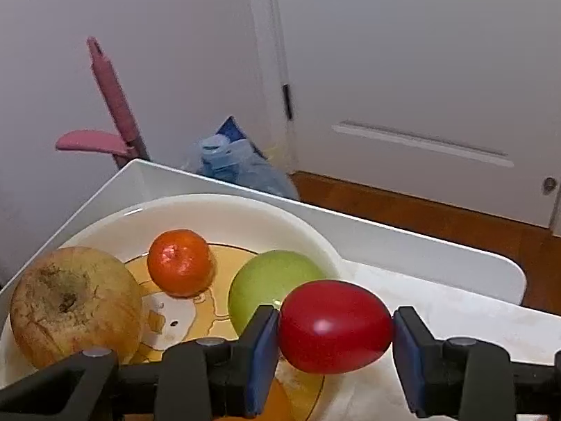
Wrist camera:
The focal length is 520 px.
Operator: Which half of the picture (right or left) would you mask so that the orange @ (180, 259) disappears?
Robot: left
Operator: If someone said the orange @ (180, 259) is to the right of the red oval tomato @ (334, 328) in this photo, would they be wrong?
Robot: yes
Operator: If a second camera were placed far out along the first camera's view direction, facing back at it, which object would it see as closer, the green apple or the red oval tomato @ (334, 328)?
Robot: the green apple
